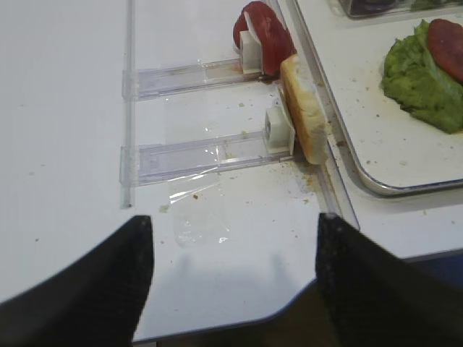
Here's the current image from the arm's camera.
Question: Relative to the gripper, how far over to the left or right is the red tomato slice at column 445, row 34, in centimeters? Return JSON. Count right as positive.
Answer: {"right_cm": 18.7}

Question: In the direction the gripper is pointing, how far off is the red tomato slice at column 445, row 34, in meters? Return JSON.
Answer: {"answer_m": 0.223}

